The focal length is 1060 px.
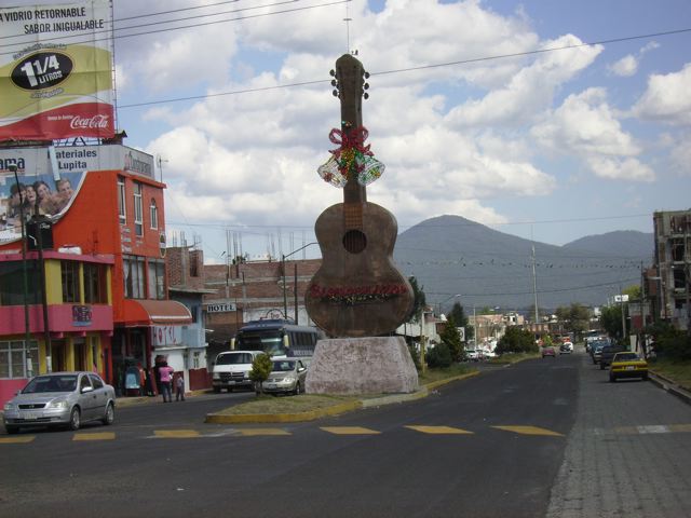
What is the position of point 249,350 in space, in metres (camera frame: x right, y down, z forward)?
(-4.86, 4.64, 53.78)

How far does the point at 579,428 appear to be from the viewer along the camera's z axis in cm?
2162

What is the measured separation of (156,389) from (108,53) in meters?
16.5

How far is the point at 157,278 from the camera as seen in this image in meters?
56.8

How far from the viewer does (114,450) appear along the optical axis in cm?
1888

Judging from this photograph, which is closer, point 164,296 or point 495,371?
point 164,296

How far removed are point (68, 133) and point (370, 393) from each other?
24.9 m

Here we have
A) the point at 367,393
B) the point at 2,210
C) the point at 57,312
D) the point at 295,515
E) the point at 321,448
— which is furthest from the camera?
the point at 2,210

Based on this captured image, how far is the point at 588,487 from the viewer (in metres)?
12.9

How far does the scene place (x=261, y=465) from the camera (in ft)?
51.3

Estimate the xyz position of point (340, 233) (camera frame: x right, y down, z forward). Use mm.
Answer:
(-158, -827, 34469)

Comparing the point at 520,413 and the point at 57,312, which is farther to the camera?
the point at 57,312

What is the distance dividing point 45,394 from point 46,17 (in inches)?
1233

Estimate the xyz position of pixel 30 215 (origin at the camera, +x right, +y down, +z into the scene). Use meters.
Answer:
(-15.26, -2.12, 51.31)

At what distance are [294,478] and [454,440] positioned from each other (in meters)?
5.67

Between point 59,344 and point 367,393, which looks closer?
point 367,393

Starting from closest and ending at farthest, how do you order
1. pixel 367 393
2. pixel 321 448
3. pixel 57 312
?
pixel 321 448 < pixel 367 393 < pixel 57 312

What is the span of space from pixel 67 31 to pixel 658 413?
36776mm

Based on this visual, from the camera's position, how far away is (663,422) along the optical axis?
22.5 meters

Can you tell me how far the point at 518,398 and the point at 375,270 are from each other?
242 inches

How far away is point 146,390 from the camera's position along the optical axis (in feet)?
168

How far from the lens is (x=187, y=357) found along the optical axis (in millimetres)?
60625

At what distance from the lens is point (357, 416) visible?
2705 cm
